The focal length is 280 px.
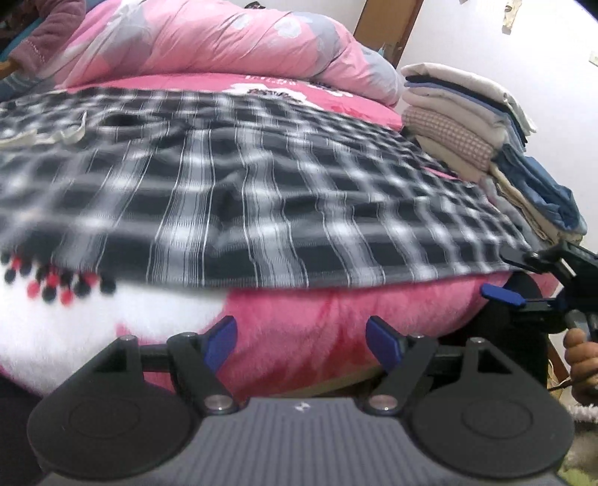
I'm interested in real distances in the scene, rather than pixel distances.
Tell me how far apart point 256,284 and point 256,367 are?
5.7cm

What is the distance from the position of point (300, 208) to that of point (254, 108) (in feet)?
1.007

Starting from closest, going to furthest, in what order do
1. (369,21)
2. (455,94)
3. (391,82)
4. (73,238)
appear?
(73,238) → (455,94) → (391,82) → (369,21)

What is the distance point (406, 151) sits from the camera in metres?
0.529

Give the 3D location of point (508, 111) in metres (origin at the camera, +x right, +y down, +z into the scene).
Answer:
(0.414, -0.287, 0.396)

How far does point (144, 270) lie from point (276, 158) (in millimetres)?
190

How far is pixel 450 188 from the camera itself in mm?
428

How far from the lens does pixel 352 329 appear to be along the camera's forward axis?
201 mm

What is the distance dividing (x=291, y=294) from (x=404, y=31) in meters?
2.282

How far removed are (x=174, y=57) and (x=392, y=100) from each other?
2.849 ft

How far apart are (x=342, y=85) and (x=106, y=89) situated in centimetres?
78.9

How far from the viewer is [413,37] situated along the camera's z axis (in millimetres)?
1499

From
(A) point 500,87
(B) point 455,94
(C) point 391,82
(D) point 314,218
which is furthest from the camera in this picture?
(C) point 391,82

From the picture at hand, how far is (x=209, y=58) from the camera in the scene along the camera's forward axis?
574 mm

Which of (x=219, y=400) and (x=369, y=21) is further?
(x=369, y=21)

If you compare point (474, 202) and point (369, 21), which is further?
point (369, 21)

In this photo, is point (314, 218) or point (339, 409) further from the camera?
point (314, 218)

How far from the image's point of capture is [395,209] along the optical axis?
28.7 cm

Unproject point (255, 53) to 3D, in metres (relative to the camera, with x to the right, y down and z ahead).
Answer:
(-0.129, -0.555, 0.627)

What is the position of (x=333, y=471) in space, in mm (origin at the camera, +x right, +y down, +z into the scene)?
(6, 41, 41)

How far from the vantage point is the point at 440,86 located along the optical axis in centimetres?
50.5

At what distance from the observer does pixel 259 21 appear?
59.3cm

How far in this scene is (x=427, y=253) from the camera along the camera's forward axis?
25.3cm
